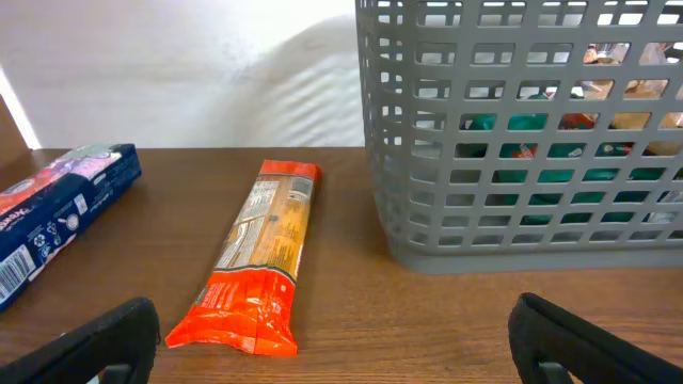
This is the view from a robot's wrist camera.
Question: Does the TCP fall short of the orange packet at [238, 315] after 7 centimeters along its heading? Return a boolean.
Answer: True

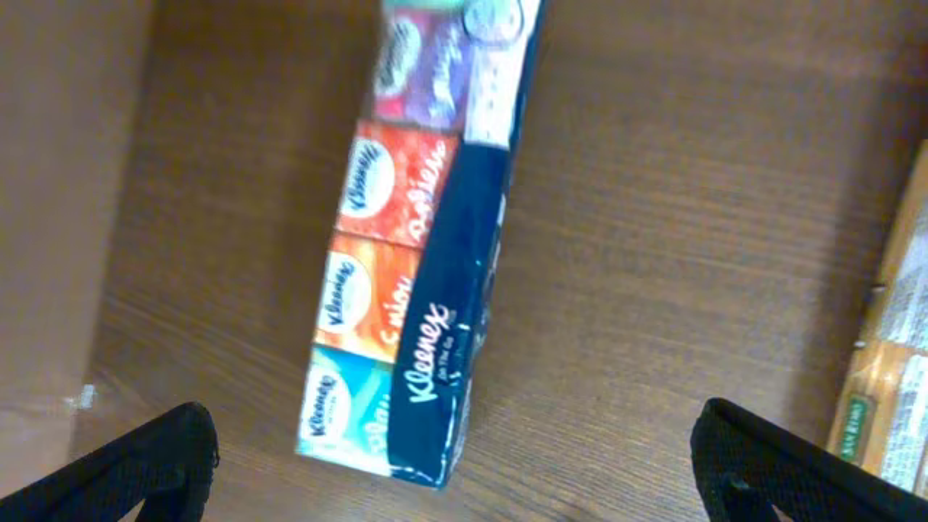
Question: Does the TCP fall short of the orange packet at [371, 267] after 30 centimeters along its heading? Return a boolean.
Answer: False

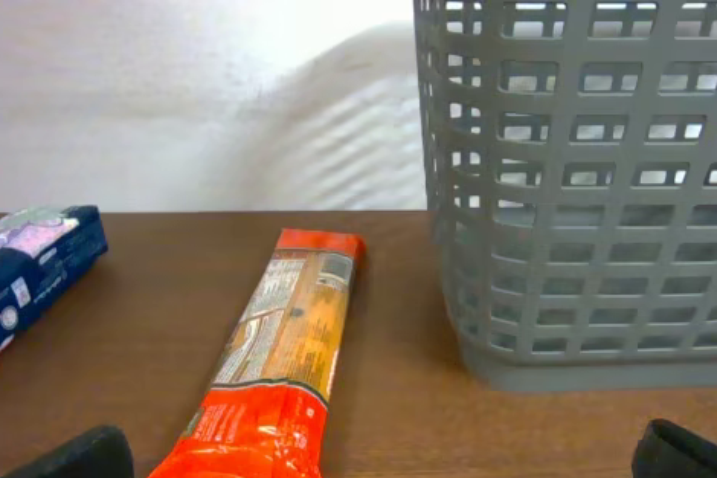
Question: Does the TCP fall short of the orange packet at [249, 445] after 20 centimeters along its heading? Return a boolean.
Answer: False

